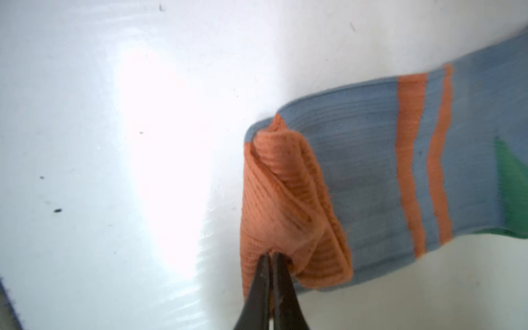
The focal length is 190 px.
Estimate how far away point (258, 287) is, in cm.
7.0
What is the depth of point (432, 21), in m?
0.102
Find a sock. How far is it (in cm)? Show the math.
Position in the image: (385, 166)
Endpoints: (364, 83), (412, 261)
Size in the image = sqrt((412 - 364)**2 + (261 - 83)**2) = 184 px
Actual size ~ 10.6 cm
Depth = focal length * actual size / size in the image = 190 * 10.6 / 184 = 10.9 cm
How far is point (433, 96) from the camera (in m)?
0.104
